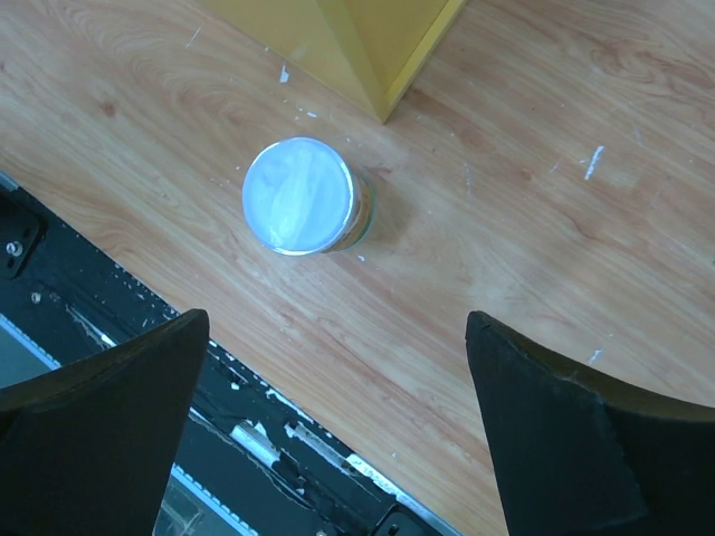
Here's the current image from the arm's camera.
### Nearer to camera: the surface at [486, 485], or the surface at [26, 41]?
The surface at [486, 485]

### If you stretched a string from the surface at [486, 485] straight to the surface at [181, 261], how long would it be? Measure in cm.
~31.9 centimeters

### Q: distance between the surface at [235, 353] and the surface at [439, 218]? Measure in cm.
~21.1 centimeters

### How far away does the surface at [439, 218] sit from the point where this was shot? Measure in cm.
~34.2 centimeters

### How much distance separates the camera from the surface at [235, 353]? Measure in cm.
~38.3 centimeters

### How distant is the surface at [256, 275] from the surface at [545, 309]? Measure in cm.
~23.6 centimeters

